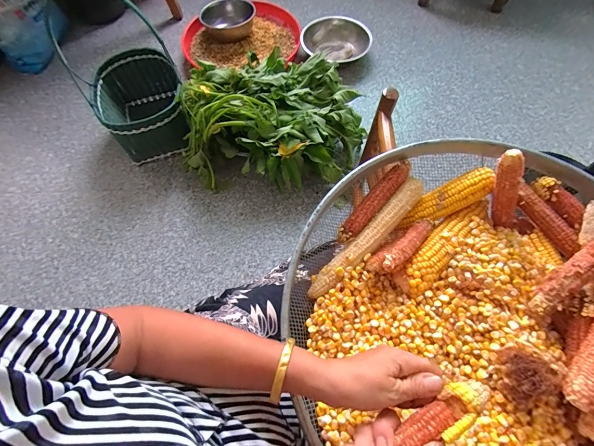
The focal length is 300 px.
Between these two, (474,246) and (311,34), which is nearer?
(474,246)

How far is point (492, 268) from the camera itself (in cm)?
41.0

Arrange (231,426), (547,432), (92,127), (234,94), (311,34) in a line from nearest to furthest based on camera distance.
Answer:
(231,426)
(547,432)
(234,94)
(92,127)
(311,34)

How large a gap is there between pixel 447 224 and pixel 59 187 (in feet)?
3.534

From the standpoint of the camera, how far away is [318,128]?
83.4cm

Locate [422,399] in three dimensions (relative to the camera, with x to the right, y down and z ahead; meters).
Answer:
(0.118, 0.165, 0.281)

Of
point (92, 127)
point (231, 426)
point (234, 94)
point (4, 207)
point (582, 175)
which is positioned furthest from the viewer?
point (92, 127)

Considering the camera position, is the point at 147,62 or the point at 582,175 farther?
the point at 147,62

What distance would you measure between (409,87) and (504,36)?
1.569 ft

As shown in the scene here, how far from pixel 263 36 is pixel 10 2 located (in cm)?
80.2

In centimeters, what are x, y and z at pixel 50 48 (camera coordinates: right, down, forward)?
(-85.3, -60.3, 103.7)

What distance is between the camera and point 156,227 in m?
0.882

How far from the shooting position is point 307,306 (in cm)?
40.3

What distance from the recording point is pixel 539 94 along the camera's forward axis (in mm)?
1064

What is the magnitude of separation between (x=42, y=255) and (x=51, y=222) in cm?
9.9

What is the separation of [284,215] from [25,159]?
0.854 metres

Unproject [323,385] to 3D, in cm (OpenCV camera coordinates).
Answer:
(2.4, 14.9, 27.6)

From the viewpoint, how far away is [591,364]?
0.329m

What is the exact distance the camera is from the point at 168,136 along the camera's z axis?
2.947ft

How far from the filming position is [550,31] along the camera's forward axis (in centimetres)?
119.9

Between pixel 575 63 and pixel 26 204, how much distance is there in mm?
1938

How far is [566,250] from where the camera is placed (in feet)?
1.377

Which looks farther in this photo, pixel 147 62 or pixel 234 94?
pixel 147 62
